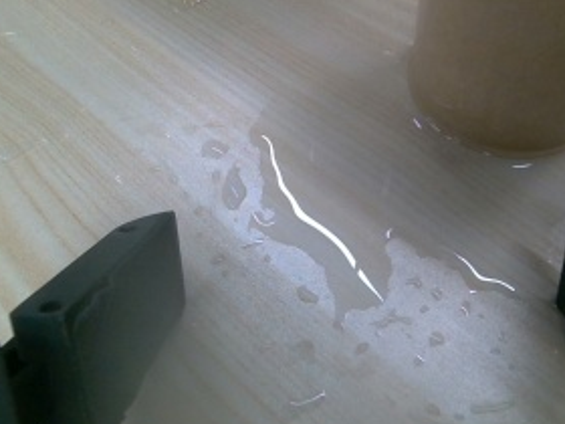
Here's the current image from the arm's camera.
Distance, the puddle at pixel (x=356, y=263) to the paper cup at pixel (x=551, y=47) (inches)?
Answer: Approximately 2.4 inches.
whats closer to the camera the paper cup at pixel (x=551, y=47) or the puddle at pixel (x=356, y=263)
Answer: The paper cup.
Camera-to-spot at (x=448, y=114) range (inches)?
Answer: Approximately 4.4 inches.
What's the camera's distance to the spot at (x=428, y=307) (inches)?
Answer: Approximately 3.8 inches.
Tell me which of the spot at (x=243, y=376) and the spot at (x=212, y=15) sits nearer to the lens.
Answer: The spot at (x=243, y=376).
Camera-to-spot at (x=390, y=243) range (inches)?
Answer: Approximately 4.1 inches.
